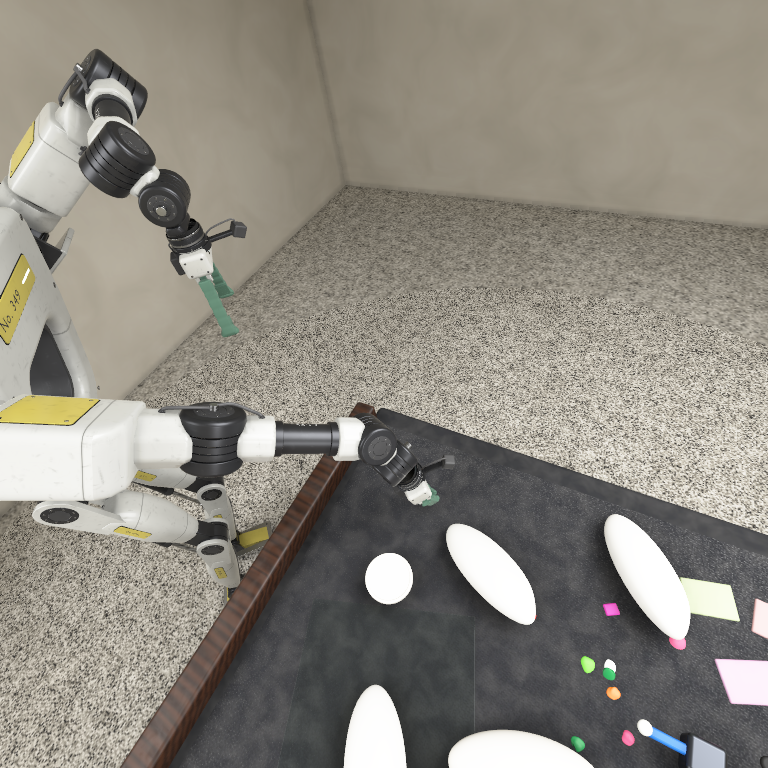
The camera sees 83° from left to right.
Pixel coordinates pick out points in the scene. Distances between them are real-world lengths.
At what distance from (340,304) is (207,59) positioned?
1566 mm

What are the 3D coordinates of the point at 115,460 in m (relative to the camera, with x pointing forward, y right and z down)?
(0.586, -0.366, 0.104)

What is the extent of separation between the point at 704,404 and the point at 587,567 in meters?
1.52

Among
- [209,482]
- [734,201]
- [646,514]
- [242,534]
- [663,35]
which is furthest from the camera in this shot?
[734,201]

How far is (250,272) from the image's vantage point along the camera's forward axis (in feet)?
10.52

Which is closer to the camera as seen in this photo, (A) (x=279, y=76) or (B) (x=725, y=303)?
(B) (x=725, y=303)

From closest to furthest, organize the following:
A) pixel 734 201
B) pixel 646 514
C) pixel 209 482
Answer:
pixel 646 514 < pixel 209 482 < pixel 734 201

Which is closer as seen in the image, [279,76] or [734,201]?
[734,201]

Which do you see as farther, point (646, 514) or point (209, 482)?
point (209, 482)

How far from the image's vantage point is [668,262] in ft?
8.72

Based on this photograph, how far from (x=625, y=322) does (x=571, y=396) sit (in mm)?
636

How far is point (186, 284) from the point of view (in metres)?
2.75

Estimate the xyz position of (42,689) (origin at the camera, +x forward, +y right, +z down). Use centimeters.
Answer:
(163.0, -129.6, 116.0)

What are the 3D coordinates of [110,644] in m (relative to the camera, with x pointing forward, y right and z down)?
(1.698, -1.082, 1.030)

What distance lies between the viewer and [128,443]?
1.974 feet

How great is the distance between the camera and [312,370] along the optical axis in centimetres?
250.3

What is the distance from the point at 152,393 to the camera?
2571 millimetres

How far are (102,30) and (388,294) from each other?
1.90 m

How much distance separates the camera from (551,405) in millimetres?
2115

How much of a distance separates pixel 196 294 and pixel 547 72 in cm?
262.1

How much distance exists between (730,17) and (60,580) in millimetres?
4172

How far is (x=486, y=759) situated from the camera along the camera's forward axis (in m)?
0.70

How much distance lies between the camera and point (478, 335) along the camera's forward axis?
8.175ft
